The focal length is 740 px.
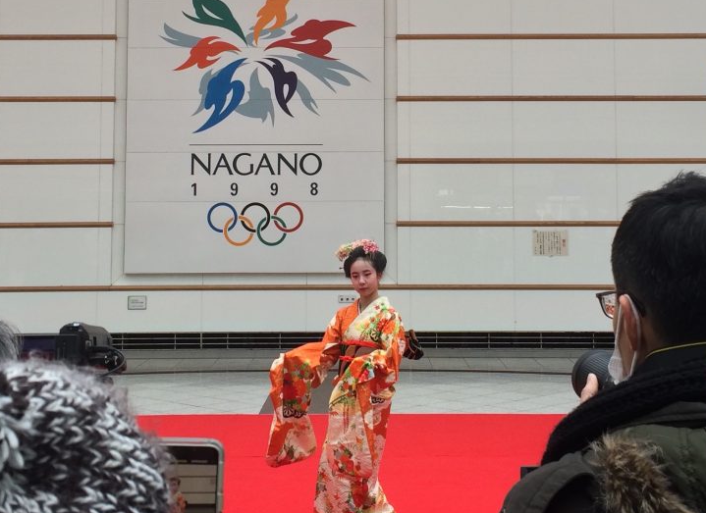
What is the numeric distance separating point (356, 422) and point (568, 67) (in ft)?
24.0

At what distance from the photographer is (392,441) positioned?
511 cm

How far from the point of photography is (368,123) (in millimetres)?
9267

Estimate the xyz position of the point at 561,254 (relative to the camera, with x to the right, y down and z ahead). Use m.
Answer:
(2.56, -0.02, 9.23)

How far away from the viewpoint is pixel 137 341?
8.95 metres

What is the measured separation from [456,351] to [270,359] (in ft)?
7.61

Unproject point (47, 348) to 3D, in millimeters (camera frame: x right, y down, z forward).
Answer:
(-773, 233, 1831)

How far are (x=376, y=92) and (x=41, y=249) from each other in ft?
15.0

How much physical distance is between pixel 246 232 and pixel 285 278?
2.39 ft

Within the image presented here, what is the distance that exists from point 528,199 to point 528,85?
1425 mm

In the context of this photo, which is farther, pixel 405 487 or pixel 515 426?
pixel 515 426

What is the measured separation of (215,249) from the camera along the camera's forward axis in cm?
905

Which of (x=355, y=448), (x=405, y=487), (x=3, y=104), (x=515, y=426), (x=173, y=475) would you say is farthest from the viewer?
(x=3, y=104)

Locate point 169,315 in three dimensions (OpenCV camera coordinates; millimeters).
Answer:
(-2257, 724, 8961)

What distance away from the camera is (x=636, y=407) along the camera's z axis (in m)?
0.92

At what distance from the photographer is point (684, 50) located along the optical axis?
9.49m

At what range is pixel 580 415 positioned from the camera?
0.95 meters

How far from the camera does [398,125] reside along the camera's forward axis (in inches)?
368

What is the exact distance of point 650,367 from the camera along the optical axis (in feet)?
3.37

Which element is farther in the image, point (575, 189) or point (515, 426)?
point (575, 189)

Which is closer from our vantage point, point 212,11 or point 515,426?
point 515,426

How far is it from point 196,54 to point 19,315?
390cm

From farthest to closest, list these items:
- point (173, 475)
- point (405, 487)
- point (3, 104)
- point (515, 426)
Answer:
point (3, 104)
point (515, 426)
point (405, 487)
point (173, 475)
